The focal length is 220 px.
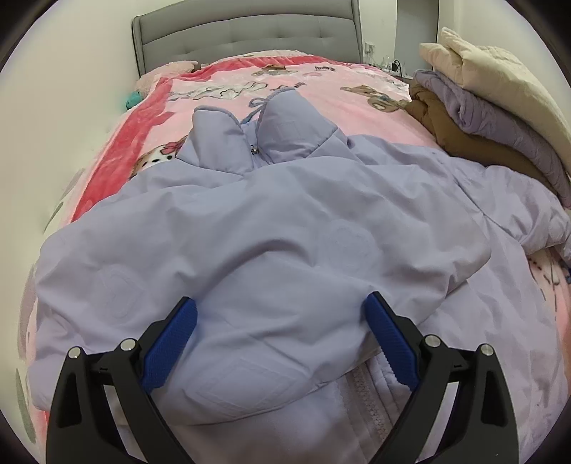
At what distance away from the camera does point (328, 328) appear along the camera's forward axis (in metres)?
0.100

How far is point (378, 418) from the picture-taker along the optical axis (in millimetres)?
76

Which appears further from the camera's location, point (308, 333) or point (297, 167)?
point (297, 167)

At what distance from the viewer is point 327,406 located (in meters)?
0.082

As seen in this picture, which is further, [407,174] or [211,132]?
[211,132]

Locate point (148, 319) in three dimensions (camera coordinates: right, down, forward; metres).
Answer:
(-0.076, 0.045, 0.104)

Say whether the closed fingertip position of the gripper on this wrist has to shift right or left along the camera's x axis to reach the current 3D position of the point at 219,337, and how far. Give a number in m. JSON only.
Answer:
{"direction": "left", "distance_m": 0.030}

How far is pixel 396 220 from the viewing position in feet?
0.425

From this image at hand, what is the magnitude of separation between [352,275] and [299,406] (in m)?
0.075

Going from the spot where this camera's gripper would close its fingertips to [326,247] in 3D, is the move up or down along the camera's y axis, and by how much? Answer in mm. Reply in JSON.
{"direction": "up", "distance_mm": 31}

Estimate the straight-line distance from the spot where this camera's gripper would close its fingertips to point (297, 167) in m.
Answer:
0.087

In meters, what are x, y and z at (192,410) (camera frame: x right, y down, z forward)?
(-0.043, 0.083, 0.077)

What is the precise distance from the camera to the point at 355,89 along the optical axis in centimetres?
51.4

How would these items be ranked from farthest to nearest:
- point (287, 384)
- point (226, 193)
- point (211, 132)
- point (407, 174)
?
point (211, 132), point (407, 174), point (226, 193), point (287, 384)

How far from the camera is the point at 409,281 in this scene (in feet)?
0.375

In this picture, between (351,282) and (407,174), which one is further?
(407,174)

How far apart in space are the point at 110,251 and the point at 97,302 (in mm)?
38

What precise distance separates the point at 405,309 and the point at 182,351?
0.121m

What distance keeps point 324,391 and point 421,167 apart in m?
0.248

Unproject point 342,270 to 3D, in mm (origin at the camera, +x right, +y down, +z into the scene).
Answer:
(33, 16, 118)

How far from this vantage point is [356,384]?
0.090 metres

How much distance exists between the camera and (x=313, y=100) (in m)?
0.435

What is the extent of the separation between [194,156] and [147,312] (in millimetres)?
167

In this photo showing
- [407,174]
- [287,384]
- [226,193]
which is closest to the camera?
[287,384]

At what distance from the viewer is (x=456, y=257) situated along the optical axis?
0.384 feet

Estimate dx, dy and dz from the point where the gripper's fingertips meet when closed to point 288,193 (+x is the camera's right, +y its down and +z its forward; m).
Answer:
(0.004, -0.063, 0.001)

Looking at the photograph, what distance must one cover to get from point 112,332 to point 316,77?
84.5 centimetres
